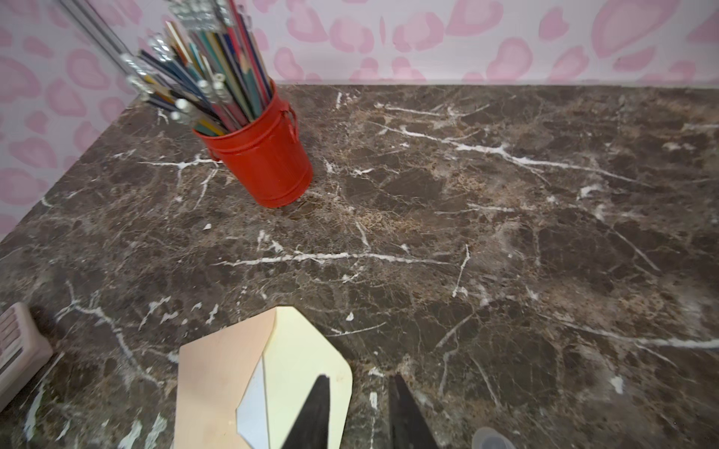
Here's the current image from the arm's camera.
Does the end effector need a leftward or rightward shift to align with the envelope at (251, 370)?
a. left b. right
a
Forward distance along the gripper's pointing direction, fingertips to the envelope at (251, 370)?
a. 2.7 inches b. 3.8 inches c. 1.8 inches
b
End effector frame, image vertical: up or down toward the envelope at (251, 370)?
a. down b. up
a
